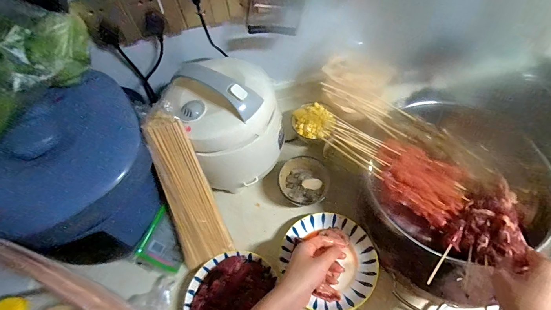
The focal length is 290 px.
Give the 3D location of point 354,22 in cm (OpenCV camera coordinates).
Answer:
(19.6, -33.0, 72.6)

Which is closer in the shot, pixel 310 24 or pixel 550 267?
pixel 550 267

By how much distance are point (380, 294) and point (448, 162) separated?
0.893ft

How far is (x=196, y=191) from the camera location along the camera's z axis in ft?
1.693

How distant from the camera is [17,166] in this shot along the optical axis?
0.523 metres

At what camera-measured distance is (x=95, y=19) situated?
0.498 meters

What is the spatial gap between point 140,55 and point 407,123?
541 millimetres

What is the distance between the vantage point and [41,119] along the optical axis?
506mm

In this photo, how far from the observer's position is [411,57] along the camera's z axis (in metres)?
0.725

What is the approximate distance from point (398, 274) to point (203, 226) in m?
0.361

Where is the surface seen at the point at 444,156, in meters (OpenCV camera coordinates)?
(0.317, 0.003, 0.548)

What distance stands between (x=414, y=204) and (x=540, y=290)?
0.203 meters

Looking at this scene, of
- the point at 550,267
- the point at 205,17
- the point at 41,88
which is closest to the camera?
the point at 550,267

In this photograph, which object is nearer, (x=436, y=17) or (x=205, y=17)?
(x=205, y=17)

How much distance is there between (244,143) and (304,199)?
0.619ft

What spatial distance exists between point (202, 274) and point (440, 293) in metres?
0.421

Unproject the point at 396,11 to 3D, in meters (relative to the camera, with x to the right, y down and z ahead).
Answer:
(0.287, -0.341, 0.693)

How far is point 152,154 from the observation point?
479 mm

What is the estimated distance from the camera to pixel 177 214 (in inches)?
20.63

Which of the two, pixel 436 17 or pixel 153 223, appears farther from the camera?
pixel 436 17

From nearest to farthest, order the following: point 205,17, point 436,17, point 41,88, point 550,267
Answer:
point 550,267
point 41,88
point 205,17
point 436,17

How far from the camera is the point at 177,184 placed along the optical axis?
0.499m

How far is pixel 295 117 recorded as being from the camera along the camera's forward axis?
2.246 ft
